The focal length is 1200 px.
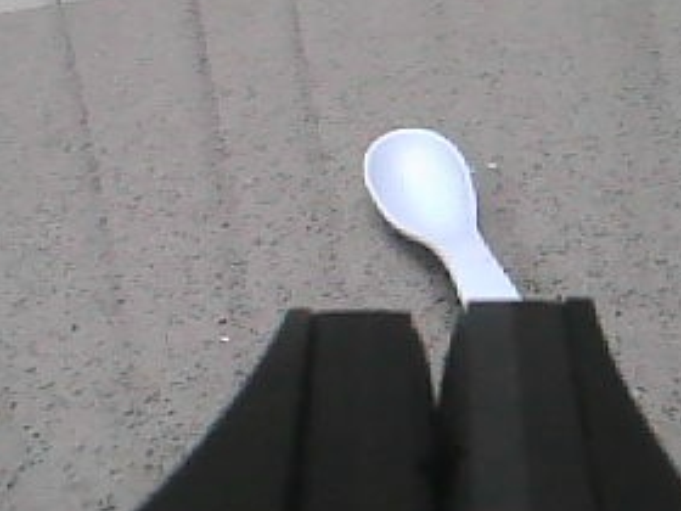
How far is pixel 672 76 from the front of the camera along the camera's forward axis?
1.665 feet

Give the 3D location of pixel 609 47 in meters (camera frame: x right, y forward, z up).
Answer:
(0.126, 0.550, 0.096)

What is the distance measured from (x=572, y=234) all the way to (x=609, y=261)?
22 mm

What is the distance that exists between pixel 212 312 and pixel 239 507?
313mm

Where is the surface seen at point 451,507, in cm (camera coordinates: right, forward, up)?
(0.8, 8.6, -1.7)

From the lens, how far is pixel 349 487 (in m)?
0.089

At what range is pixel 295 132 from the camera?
51.7 centimetres

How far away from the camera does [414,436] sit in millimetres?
94

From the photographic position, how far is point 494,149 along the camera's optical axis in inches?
18.49

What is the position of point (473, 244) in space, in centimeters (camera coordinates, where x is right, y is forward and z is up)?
(4.1, 37.2, 0.3)

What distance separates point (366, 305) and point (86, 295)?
0.332 feet

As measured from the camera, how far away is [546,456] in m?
0.089

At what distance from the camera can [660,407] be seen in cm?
31.5

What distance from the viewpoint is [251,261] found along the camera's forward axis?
0.422 m

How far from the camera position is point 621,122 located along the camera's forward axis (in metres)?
0.472
